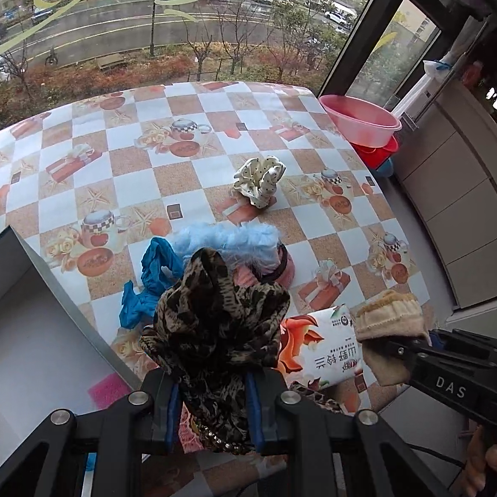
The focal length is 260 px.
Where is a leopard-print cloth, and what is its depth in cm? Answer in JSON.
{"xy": [213, 329], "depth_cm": 8.6}
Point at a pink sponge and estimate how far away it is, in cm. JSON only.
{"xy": [112, 389], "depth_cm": 27.4}
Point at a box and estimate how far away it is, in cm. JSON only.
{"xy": [12, 352], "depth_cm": 27.1}
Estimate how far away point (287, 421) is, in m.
0.07
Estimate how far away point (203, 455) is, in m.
0.27
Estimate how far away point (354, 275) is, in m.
0.39
